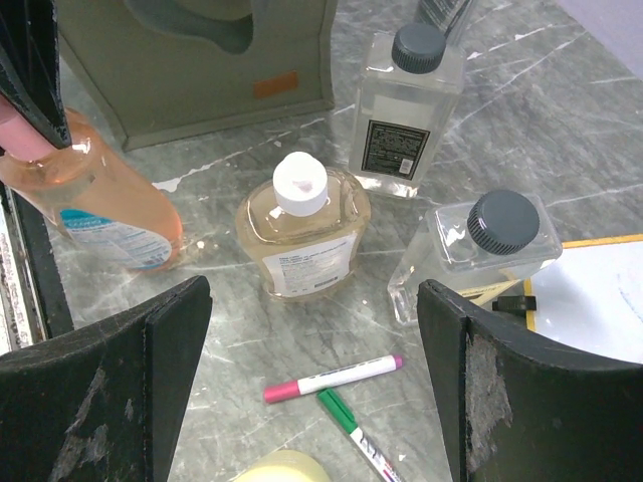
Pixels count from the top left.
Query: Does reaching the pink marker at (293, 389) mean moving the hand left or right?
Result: left
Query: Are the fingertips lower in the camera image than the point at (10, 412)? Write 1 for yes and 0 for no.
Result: 0
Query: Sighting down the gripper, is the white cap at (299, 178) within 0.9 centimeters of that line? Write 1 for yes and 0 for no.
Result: 0
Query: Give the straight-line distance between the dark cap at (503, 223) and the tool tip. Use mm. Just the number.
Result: 118
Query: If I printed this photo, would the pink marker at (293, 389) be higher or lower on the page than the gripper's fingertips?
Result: lower
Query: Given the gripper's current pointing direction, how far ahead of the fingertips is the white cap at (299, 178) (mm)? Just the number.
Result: 75
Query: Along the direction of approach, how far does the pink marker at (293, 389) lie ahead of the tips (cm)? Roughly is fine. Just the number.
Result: 3
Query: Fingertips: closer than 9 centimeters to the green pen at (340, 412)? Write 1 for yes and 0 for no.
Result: 0
